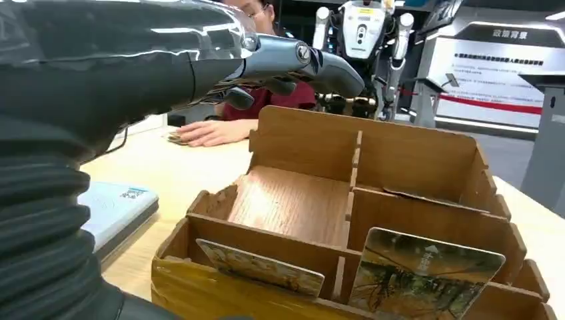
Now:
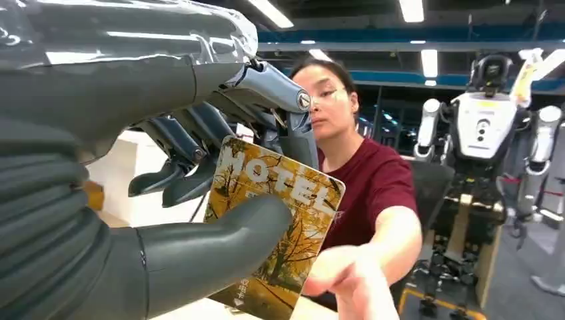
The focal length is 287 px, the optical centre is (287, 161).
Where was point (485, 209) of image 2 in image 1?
[363, 101]
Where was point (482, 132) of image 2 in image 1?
[361, 36]
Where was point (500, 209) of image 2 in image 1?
[374, 101]
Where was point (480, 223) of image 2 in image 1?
[360, 112]
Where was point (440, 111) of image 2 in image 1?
[329, 18]
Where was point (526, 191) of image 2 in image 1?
[390, 83]
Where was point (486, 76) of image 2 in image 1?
out of view
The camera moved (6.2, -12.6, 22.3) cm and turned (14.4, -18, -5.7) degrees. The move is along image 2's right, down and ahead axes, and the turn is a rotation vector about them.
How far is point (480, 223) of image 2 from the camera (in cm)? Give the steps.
Same point in image 1: (360, 112)
Lens distortion: small
With the camera's turn undone = (360, 112) rotated by (-14.4, 18, 5.7) degrees = (469, 197)
Disparity in y = 197 - 223 = -26 px
Pixels from centre = 197 - 161 = 36 px
Depth = (focal length * move down - pixels from centre * move ahead) / disparity = (287 * (-12.6) - 36 * 22.3) / (-26) = (-3616.2 - 802.8) / (-26) = -4419 / (-26) = 170.0 cm
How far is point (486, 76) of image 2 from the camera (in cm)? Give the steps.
Same point in image 1: out of view, so can't triangulate
Depth by eye ≈ 161.6 cm
